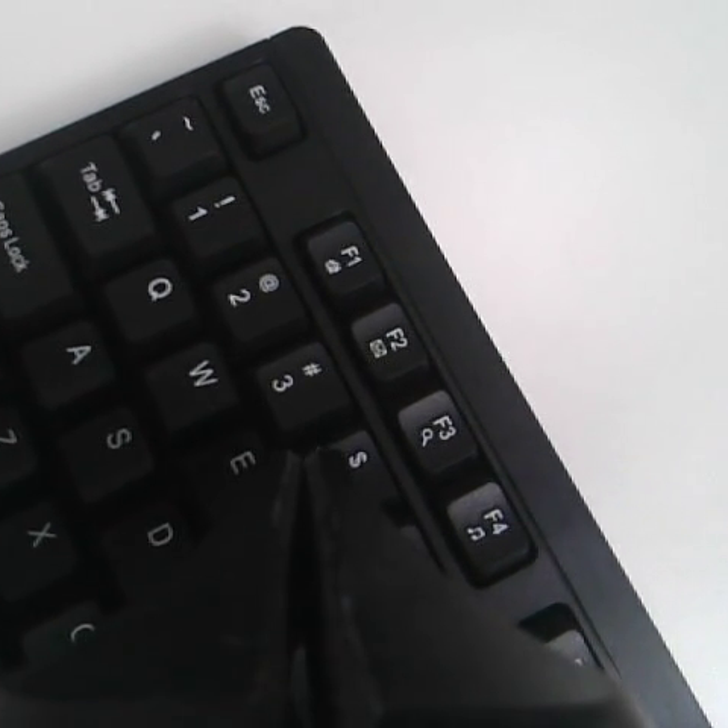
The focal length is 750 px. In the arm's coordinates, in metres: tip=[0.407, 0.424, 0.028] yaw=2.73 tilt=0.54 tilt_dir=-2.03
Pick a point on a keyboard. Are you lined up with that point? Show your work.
Keyboard: at (72, 337)
Spot straight below the gripper: (295, 534)
Offset right in the image ≈ -0.044 m
Offset up in the image ≈ 0.035 m
Image right, in the arm's axes = (cos(yaw), sin(yaw)) = (cos(2.73), sin(2.73)) = (-0.916, 0.400)
Image up, in the arm's axes = (-sin(yaw), cos(yaw)) = (-0.400, -0.916)
Move = offset right × image right + offset up × image up = -0.044 × (-0.916, 0.400) + 0.035 × (-0.400, -0.916) = (0.026, -0.050) m
Target = tip + move = (0.407, 0.424) + (0.026, -0.050) = (0.433, 0.374) m
Distance to move = √(0.026² + (-0.050)²) = 0.056 m
Lined up (within 0.02 m)? 0.056 ≥ 0.02, so no
